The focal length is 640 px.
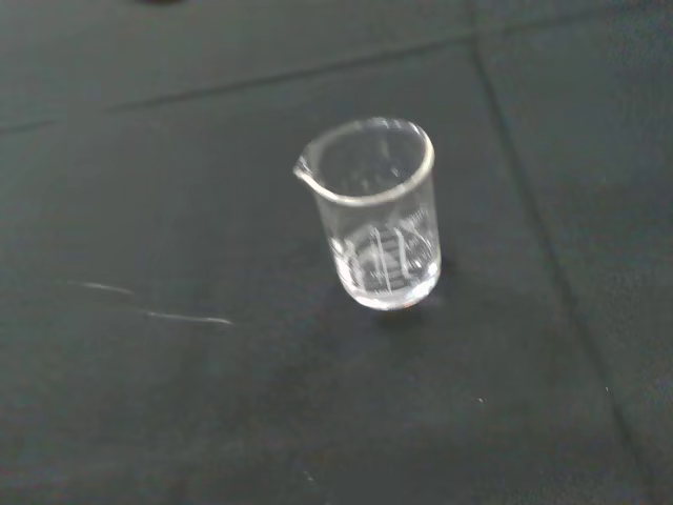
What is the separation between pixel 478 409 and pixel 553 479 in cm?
4.8

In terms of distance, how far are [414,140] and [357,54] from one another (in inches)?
9.99

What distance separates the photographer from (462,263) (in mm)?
403

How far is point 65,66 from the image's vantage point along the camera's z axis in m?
0.67

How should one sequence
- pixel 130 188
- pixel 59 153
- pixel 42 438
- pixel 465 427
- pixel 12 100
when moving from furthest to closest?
pixel 12 100
pixel 59 153
pixel 130 188
pixel 42 438
pixel 465 427

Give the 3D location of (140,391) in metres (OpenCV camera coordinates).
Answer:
(-0.119, 0.083, 0.388)

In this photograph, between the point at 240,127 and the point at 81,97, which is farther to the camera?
the point at 81,97

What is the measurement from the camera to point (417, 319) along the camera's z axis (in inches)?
15.04

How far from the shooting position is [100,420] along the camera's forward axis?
38.0 centimetres

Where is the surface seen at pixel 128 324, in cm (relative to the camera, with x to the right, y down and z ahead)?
(-13.8, 4.7, 42.3)

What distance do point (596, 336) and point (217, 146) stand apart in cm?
32.8

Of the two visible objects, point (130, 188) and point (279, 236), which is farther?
point (130, 188)

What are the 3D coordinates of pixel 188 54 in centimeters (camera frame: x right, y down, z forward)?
(-14.8, -19.6, 63.5)

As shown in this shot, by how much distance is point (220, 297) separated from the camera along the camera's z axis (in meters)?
0.42

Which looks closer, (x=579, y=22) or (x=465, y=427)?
(x=465, y=427)

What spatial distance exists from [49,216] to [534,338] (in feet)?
1.24

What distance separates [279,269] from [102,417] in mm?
139

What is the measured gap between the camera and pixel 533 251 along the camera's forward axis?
39.8cm

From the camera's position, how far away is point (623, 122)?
17.99 inches

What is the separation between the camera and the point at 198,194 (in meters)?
0.50

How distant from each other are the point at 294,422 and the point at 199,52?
0.42 m

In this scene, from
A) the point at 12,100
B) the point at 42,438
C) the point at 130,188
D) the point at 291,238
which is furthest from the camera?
the point at 12,100

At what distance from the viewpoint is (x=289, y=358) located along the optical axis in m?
0.38
